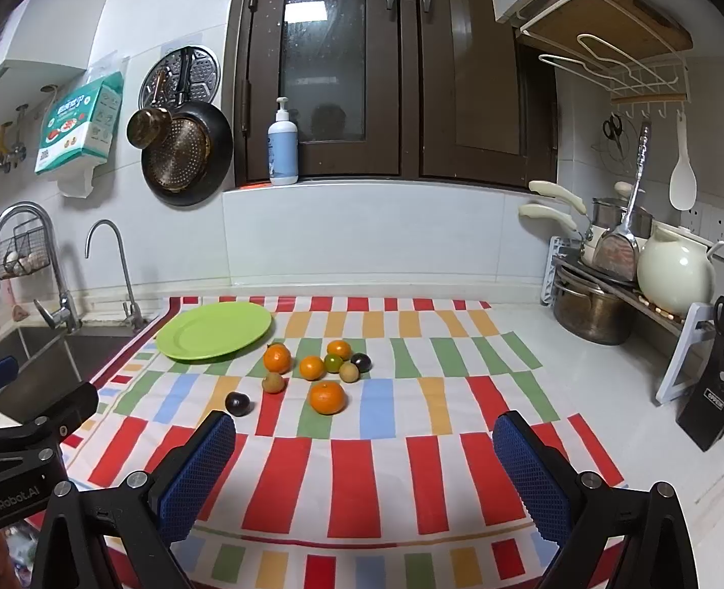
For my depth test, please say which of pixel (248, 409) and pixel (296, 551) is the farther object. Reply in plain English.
Farther: pixel (248, 409)
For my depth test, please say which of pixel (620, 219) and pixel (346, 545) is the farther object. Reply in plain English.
Farther: pixel (620, 219)
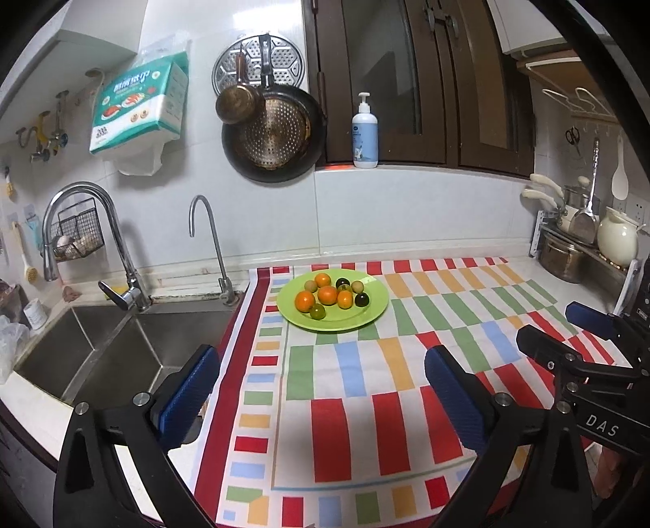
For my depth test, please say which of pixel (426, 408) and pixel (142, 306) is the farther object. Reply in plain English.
Farther: pixel (142, 306)
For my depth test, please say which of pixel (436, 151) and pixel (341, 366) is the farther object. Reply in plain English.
Farther: pixel (436, 151)
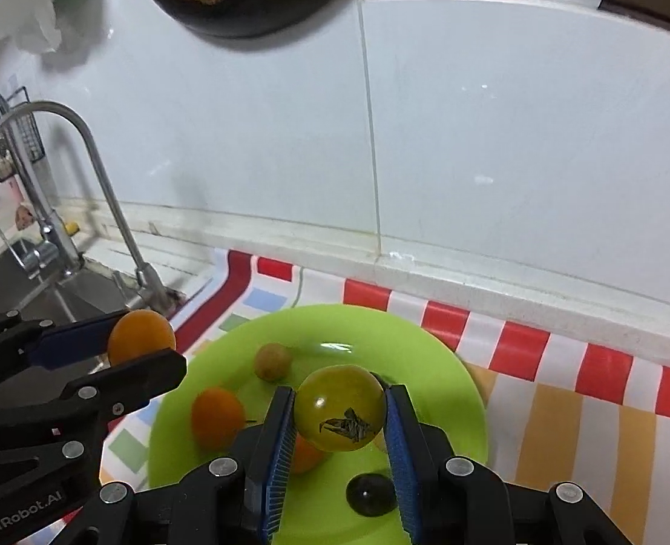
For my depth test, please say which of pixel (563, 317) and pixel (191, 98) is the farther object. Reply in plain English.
Farther: pixel (191, 98)
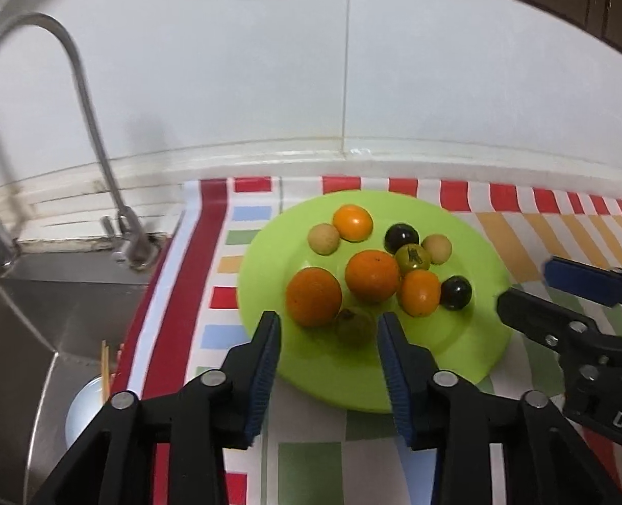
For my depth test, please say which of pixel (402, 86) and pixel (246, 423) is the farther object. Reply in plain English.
Farther: pixel (402, 86)
